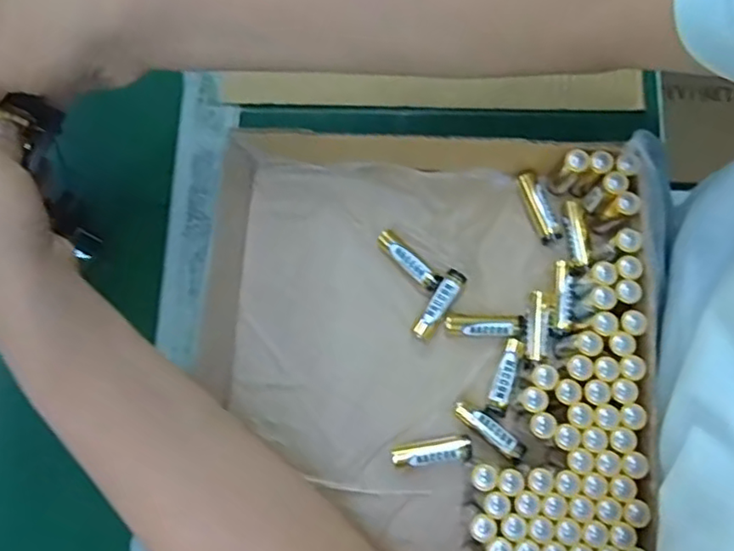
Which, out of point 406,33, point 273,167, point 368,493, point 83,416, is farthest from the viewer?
point 273,167

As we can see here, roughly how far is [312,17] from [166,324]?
216mm

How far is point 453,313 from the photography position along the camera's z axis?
1.271 feet

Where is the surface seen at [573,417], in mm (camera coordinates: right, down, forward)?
(114, 78, 333)

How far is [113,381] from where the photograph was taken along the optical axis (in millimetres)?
284

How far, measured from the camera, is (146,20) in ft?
1.002

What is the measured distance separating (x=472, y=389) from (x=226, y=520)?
170 millimetres

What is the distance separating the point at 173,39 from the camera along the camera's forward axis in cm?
31.5

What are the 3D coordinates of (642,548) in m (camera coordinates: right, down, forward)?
(0.145, 0.143, 0.317)

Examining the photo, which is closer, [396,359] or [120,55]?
[120,55]

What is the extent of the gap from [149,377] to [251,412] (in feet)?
0.336

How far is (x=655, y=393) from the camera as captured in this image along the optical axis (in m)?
0.330

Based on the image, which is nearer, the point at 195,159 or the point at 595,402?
the point at 595,402

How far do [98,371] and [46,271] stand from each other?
0.184ft

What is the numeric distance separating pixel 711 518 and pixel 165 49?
0.339 meters

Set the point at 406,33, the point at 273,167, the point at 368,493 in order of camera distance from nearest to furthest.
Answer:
the point at 406,33, the point at 368,493, the point at 273,167

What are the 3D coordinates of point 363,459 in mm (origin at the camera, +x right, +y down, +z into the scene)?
(-2, 115, 379)

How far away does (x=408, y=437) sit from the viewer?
38.0 centimetres

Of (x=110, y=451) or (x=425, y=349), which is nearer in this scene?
(x=110, y=451)

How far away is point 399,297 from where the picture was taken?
15.67 inches

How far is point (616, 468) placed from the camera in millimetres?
325

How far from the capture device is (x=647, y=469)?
1.065 feet

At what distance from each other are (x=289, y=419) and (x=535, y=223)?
0.674ft
